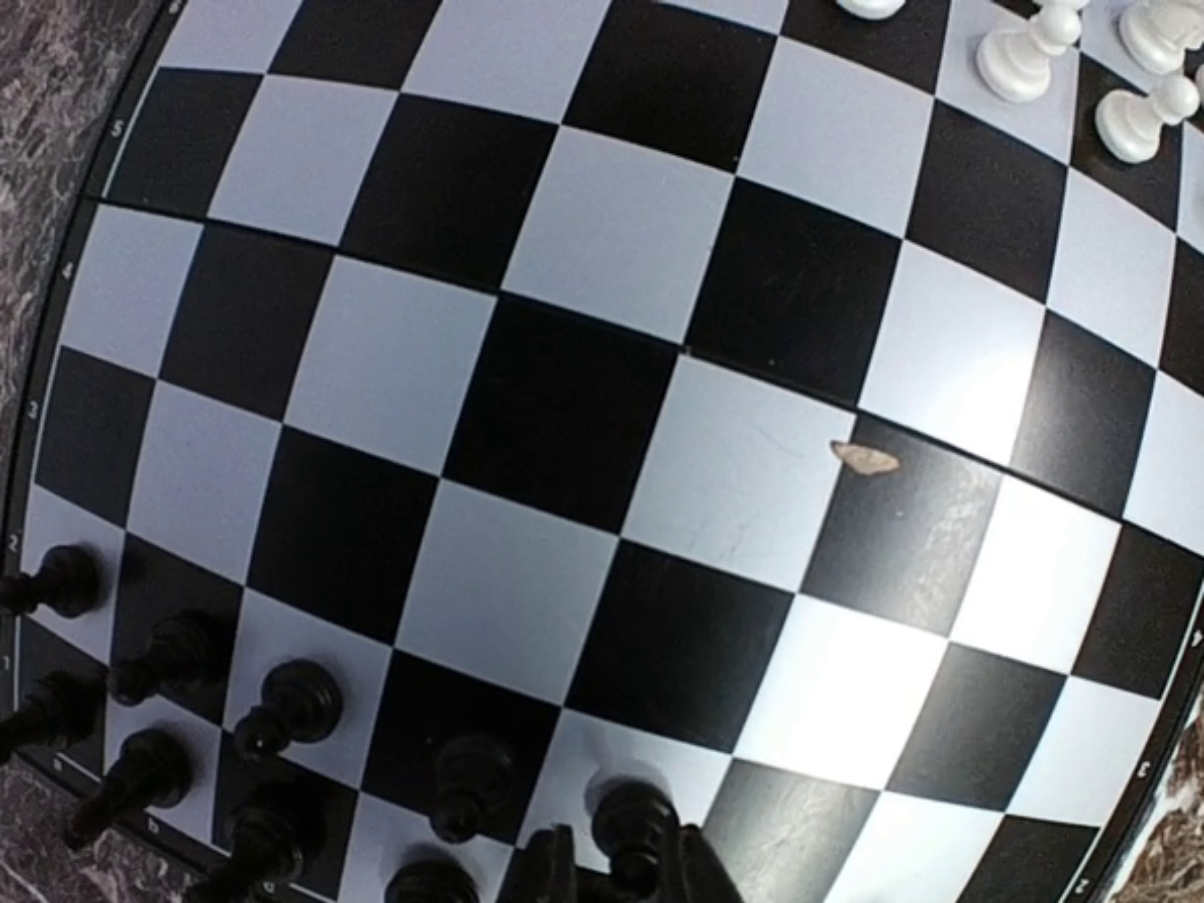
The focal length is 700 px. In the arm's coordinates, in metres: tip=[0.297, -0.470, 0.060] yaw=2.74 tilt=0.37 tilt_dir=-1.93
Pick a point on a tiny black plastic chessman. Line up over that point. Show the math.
Tiny black plastic chessman: at (148, 776)
Where the gripper would land: (619, 783)
Offset right in the image ~ -0.094 m
Offset up in the image ~ -0.003 m
Image right, in the arm's axes = (cos(yaw), sin(yaw)) = (cos(2.74), sin(2.74)) = (-0.920, 0.391)
Image up, in the arm's axes = (-sin(yaw), cos(yaw)) = (-0.391, -0.920)
Move = offset right * image right + offset up * image up = -0.094 * (-0.920, 0.391) + (-0.003) * (-0.391, -0.920) = (0.088, -0.034) m
Goal = tip + move = (0.297, -0.470) + (0.088, -0.034) = (0.385, -0.504) m
Length of the move = sqrt(0.088**2 + (-0.034)**2) = 0.094 m
Lined up to begin with (within 0.02 m)? 0.094 >= 0.02, so no
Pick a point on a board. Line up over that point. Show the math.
Board: at (471, 342)
Where the gripper would land: (619, 783)
Offset right in the image ~ -0.022 m
Offset up in the image ~ 0.078 m
Image right, in the arm's axes = (cos(yaw), sin(yaw)) = (cos(2.74), sin(2.74)) = (-0.920, 0.391)
Image up, in the arm's axes = (-sin(yaw), cos(yaw)) = (-0.391, -0.920)
Move = offset right * image right + offset up * image up = -0.022 * (-0.920, 0.391) + 0.078 * (-0.391, -0.920) = (-0.010, -0.080) m
Goal = tip + move = (0.297, -0.470) + (-0.010, -0.080) = (0.287, -0.550) m
Length of the move = sqrt((-0.010)**2 + (-0.080)**2) = 0.081 m
Lined up to begin with (within 0.02 m)? 0.081 >= 0.02, so no
